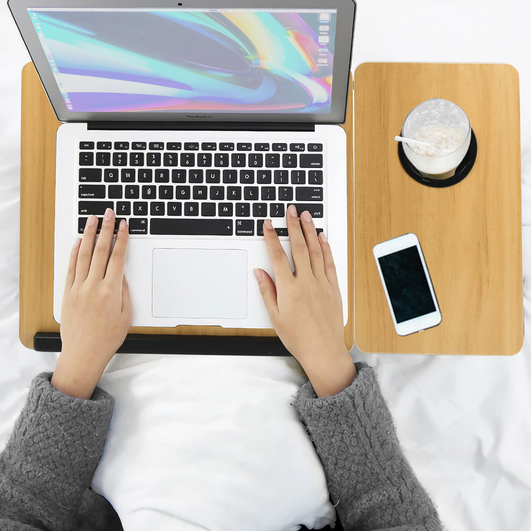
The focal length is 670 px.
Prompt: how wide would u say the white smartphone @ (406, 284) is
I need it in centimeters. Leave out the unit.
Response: 5.3

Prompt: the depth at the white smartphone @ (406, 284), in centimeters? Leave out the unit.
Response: 76.7

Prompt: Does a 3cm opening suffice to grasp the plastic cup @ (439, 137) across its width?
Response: Nope.

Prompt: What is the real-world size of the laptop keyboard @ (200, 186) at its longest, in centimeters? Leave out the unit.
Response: 27.7

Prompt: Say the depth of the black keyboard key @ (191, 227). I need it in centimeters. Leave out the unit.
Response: 76.1

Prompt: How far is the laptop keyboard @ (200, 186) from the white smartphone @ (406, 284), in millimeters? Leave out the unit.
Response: 262

